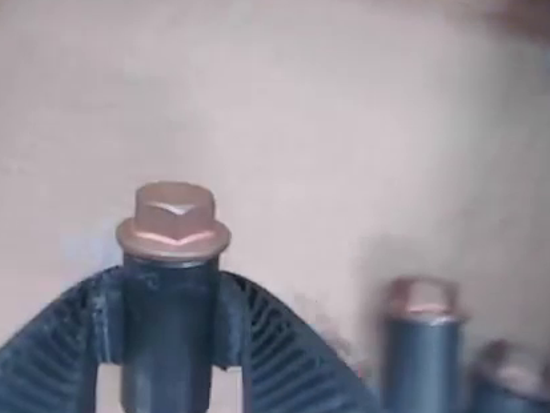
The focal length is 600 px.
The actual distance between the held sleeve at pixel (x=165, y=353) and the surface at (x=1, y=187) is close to 10 centimetres.
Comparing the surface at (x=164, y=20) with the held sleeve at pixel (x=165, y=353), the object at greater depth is the surface at (x=164, y=20).
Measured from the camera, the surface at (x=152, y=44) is 18 centimetres away.
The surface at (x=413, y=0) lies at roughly 18 centimetres from the camera.
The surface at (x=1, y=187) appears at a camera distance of 18 centimetres.
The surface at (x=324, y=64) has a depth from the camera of 18 centimetres.
